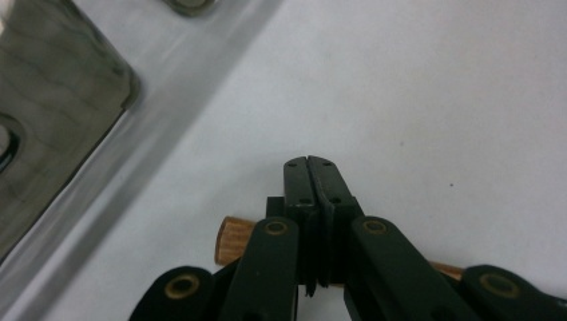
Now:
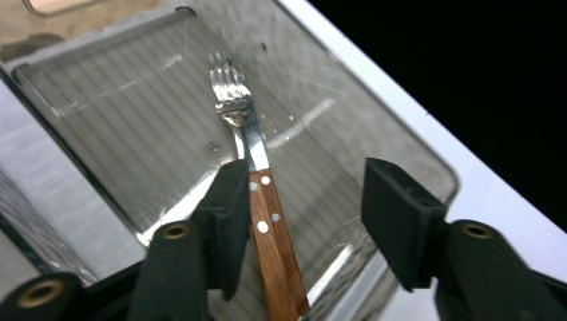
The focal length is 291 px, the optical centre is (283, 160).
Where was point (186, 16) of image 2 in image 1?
out of view
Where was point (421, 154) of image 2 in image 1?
out of view
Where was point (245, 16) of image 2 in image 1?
out of view
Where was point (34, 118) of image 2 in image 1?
out of view
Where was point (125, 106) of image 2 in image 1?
out of view
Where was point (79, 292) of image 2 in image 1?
on the gripper
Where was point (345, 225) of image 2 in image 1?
out of view
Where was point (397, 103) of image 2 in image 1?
out of view
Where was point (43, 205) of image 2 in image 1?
out of view
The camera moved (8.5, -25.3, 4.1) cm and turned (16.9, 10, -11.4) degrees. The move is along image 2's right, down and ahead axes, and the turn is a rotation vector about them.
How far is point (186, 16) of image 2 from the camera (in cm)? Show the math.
Match in image 1: out of view, so can't triangulate
Depth ~ 26.3 cm
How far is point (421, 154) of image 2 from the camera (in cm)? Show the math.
Match in image 1: out of view, so can't triangulate
Depth ~ 18.5 cm
